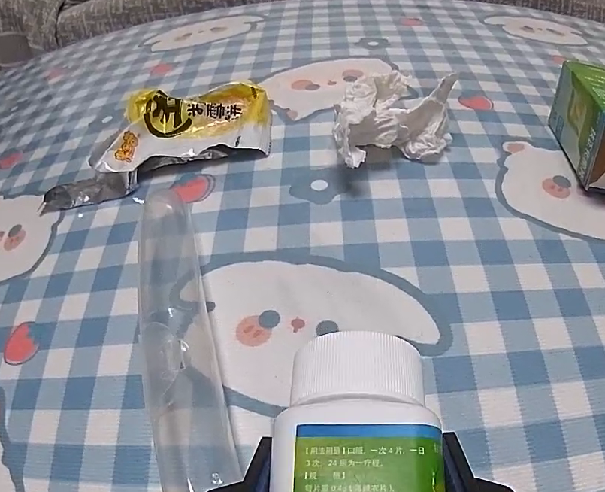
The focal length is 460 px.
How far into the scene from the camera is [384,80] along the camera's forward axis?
0.250 meters

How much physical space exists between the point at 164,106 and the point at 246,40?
15.0 cm

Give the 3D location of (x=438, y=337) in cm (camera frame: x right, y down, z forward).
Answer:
(5.2, 3.4, 16.9)

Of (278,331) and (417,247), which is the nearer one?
(278,331)

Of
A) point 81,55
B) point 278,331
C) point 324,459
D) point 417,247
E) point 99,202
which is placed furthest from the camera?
point 81,55

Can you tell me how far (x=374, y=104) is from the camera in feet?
0.834

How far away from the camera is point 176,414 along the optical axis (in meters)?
0.158

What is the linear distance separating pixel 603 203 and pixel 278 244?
17.5cm

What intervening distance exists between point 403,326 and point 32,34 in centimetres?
107.2

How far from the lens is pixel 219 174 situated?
0.251 meters

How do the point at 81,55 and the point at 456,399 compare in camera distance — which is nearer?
the point at 456,399

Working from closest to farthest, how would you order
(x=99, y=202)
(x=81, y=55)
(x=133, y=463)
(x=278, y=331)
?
(x=133, y=463) → (x=278, y=331) → (x=99, y=202) → (x=81, y=55)

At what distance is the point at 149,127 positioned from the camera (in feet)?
0.908

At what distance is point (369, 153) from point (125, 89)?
0.750 feet

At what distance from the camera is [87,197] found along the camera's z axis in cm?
25.1

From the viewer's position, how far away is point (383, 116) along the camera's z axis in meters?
0.227

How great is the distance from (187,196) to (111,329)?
84 millimetres

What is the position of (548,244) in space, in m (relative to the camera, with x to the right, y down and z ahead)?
(0.115, -0.005, 0.197)

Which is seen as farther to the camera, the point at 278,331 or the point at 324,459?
the point at 278,331

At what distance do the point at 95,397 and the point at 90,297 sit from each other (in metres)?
0.054

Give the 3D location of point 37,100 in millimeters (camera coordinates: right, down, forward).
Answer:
(-258, -153, 385)

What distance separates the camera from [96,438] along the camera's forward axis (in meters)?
0.154

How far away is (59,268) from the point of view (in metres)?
0.218
